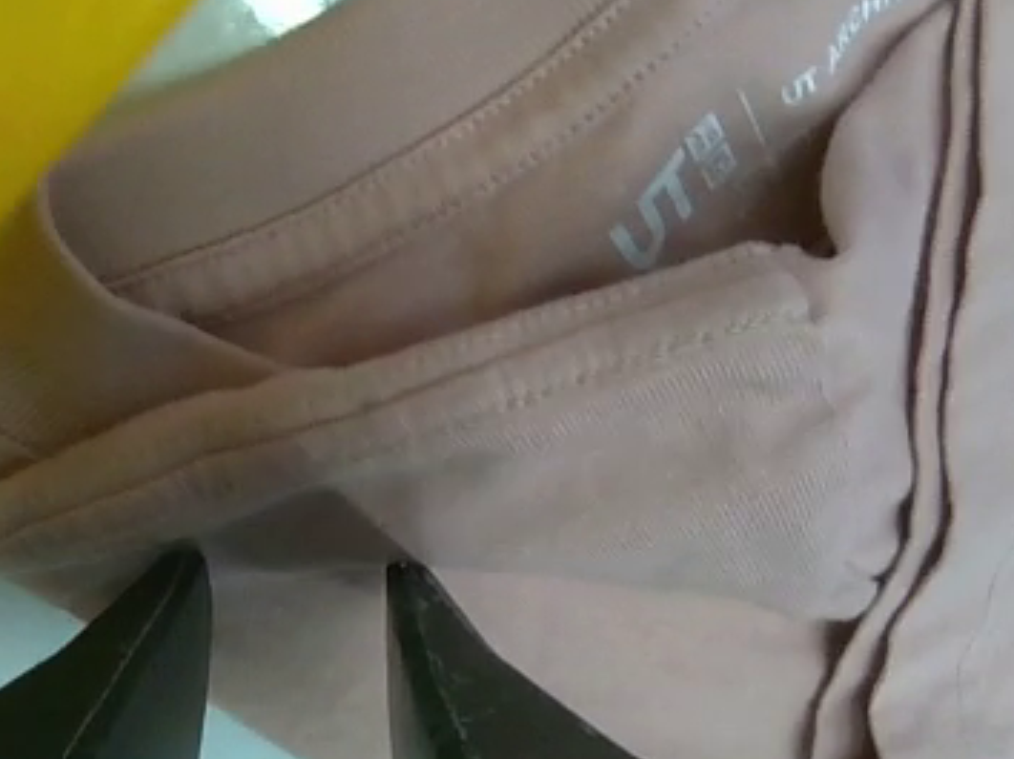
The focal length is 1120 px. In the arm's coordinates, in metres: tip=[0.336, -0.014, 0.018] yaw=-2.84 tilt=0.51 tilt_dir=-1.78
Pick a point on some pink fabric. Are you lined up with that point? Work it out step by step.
Pink fabric: at (720, 262)
Going straight down, the gripper lands at: (290, 579)
Gap right in the image ≈ 0.044 m
Gap up in the image ≈ 0.047 m
Image right, in the arm's axes = (cos(yaw), sin(yaw)) = (cos(-2.84), sin(-2.84)) = (-0.955, -0.297)
Image up, in the arm's axes = (-sin(yaw), cos(yaw)) = (0.297, -0.955)
Move = gap right · image right + gap up · image up = 0.044 · (-0.955, -0.297) + 0.047 · (0.297, -0.955) = (-0.028, -0.058) m
Target = tip + move = (0.336, -0.014) + (-0.028, -0.058) = (0.308, -0.072) m
Distance to move = √((-0.028)² + (-0.058)²) = 0.064 m
Lined up (within 0.02 m)? 0.064 ≥ 0.02, so no
